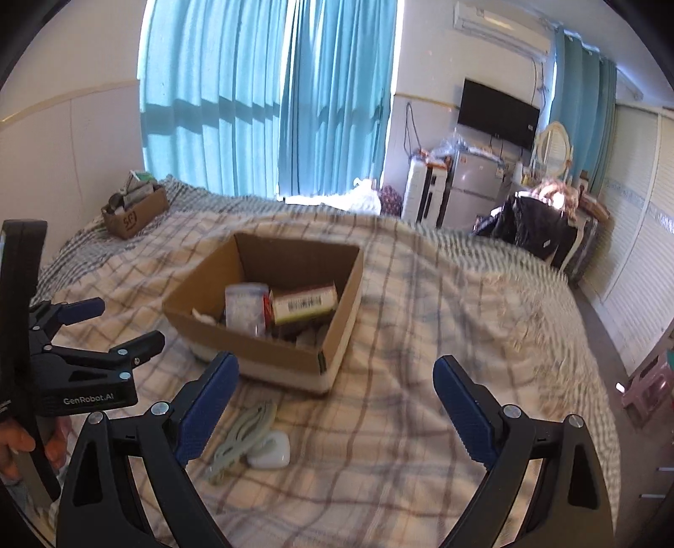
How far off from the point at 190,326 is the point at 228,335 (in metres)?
0.061

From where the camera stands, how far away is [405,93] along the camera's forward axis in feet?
5.495

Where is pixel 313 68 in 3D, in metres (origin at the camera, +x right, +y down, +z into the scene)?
(-0.205, -1.901, 1.711)

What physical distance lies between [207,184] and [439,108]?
184.8 cm

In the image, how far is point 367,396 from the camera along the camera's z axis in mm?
296

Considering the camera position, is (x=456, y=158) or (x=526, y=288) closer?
(x=526, y=288)

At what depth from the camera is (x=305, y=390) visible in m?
0.306

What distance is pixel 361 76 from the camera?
172.3cm

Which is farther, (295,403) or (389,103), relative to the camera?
(389,103)

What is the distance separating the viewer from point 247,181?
1751 millimetres

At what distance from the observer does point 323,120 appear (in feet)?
6.624

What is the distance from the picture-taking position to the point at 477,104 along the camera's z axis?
1493 mm

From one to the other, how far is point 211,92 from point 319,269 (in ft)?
4.484

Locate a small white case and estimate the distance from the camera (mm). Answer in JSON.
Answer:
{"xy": [272, 453], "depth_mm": 227}

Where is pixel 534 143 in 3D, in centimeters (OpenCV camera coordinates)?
(168.6, -118.7, 149.3)

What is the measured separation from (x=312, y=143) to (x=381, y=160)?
659mm

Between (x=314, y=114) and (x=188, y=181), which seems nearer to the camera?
(x=188, y=181)

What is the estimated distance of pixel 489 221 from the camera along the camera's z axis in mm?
1186
